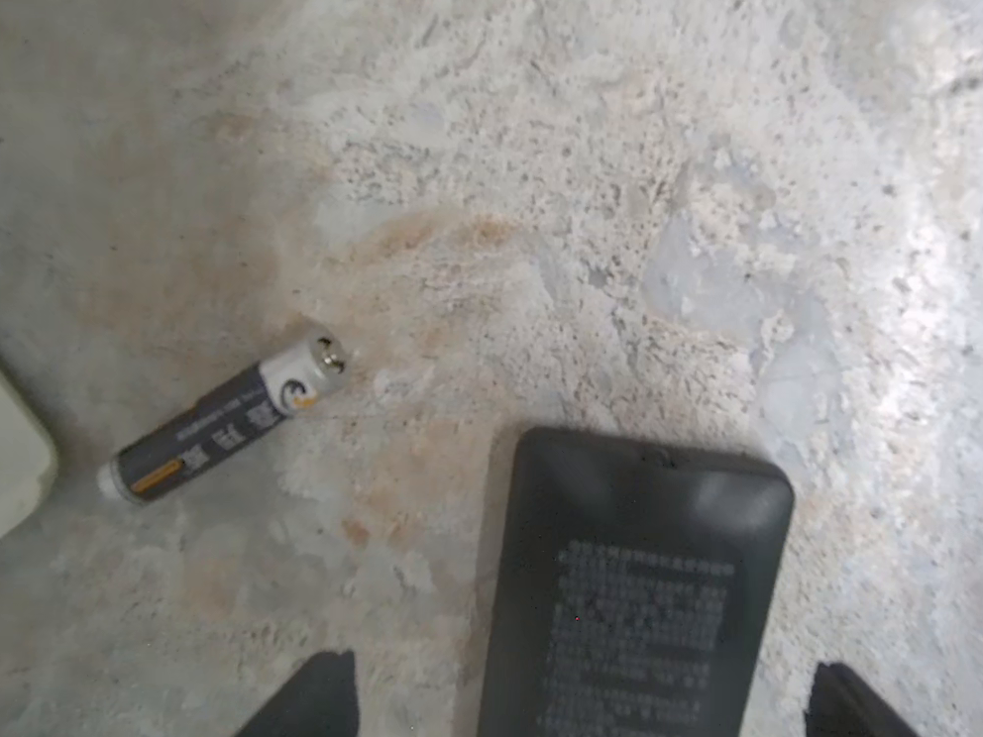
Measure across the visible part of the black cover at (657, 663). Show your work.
True span ≈ 4.3 cm
Edge pixels: (490, 640), (750, 677)
Apparent span = √((750 - 490)² + (677 - 640)²) = 263 px
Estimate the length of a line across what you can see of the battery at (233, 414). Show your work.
True span ≈ 4.3 cm
Edge pixels: (109, 496), (340, 345)
Apparent span = √((340 - 109)² + (496 - 345)²) = 276 px
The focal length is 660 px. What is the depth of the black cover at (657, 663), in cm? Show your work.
Depth = focal length · true span / apparent span = 660 · 4.3 / 263 = 10.8 cm
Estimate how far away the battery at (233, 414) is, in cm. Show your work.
Depth = focal length · true span / apparent span = 660 · 4.3 / 276 = 10.3 cm
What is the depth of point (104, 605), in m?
0.121
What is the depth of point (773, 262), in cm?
10.5
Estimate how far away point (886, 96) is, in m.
0.099
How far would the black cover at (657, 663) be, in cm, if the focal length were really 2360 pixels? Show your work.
Depth = focal length · true span / apparent span = 2360 · 4.3 / 263 = 38.6 cm
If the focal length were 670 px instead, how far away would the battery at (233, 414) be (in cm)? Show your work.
Depth = focal length · true span / apparent span = 670 · 4.3 / 276 = 10.4 cm
